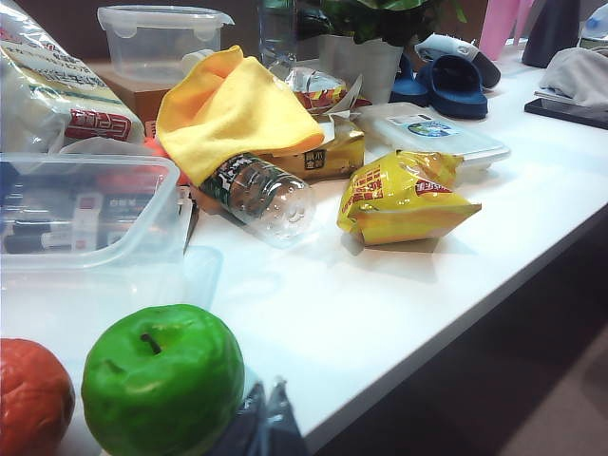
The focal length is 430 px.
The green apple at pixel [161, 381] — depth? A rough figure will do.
Estimated at 0.20 metres.
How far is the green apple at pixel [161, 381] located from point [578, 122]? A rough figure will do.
About 0.84 metres apart.
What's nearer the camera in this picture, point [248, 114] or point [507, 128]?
Point [248, 114] is closest.
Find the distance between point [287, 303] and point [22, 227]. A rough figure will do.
About 0.26 metres, straight-line.
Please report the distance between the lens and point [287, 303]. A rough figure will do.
It's 0.35 metres away.
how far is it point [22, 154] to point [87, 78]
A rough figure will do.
My estimate is 0.12 metres.
